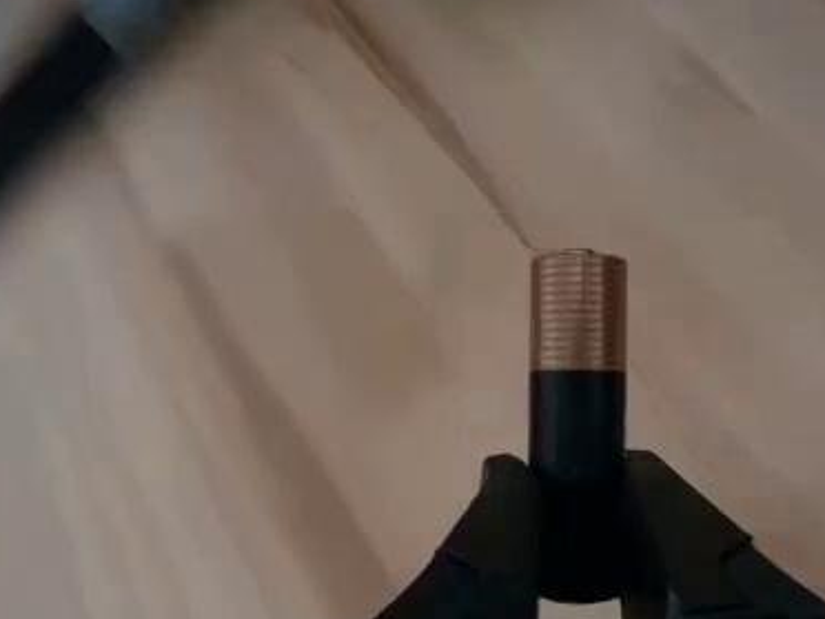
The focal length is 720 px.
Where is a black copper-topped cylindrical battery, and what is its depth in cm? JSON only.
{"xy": [582, 276], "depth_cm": 10.1}
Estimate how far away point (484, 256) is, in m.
0.28
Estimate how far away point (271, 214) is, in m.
0.33
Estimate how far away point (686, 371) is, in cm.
23.8
